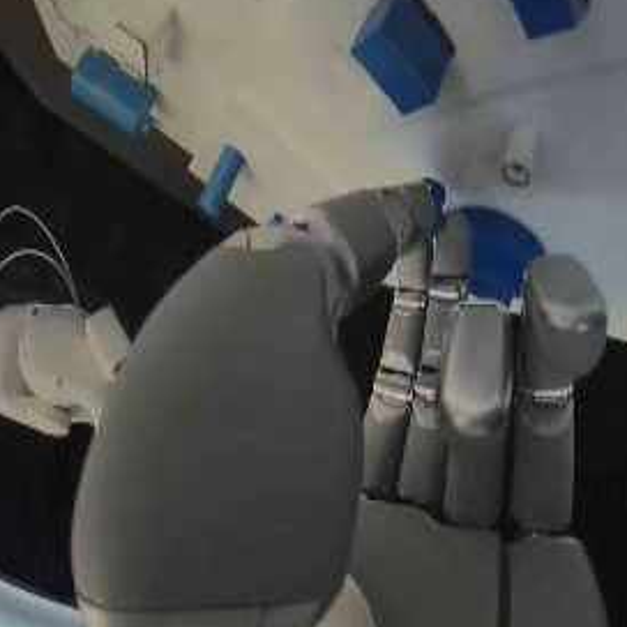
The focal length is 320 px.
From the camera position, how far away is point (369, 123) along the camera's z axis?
12.0 centimetres

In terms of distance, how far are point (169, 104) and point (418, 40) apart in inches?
8.15

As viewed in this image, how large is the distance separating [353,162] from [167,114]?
168 mm

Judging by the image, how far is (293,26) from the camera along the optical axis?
9.3cm

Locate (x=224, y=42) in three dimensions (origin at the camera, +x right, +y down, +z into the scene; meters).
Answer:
(-0.041, -0.097, 0.117)

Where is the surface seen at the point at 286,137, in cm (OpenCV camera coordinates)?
(-1.6, -8.0, 16.6)

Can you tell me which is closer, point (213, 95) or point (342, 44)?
point (342, 44)

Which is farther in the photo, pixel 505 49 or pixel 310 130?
pixel 310 130

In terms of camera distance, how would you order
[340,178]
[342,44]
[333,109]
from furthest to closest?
[340,178] → [333,109] → [342,44]

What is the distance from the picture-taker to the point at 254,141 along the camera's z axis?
0.19m

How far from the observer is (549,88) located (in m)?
0.06

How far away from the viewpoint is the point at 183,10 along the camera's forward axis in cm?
10.8

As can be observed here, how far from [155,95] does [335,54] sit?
0.549ft

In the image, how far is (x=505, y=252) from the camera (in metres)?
0.14

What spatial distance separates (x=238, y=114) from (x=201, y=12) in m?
0.06

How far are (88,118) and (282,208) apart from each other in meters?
0.45

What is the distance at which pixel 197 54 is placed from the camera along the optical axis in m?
0.13

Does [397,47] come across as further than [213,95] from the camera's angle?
No

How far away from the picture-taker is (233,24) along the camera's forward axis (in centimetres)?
10.4

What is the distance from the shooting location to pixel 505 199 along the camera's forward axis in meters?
0.12

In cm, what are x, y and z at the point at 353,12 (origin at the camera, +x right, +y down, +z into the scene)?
(1.1, -7.3, 7.7)

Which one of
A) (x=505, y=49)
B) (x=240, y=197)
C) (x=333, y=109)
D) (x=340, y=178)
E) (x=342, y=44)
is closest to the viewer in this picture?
(x=505, y=49)

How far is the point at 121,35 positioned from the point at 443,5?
0.14m
